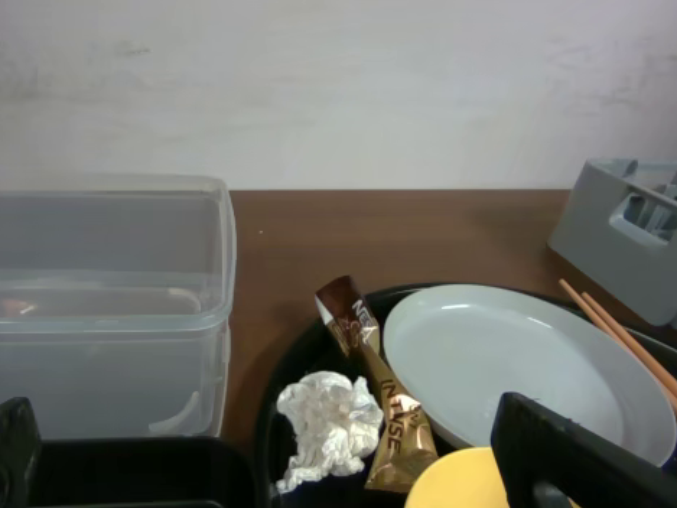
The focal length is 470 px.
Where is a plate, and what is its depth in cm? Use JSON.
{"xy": [481, 341], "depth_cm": 38.0}
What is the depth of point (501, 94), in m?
0.623
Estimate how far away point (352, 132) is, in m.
0.619
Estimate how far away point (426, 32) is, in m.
0.570
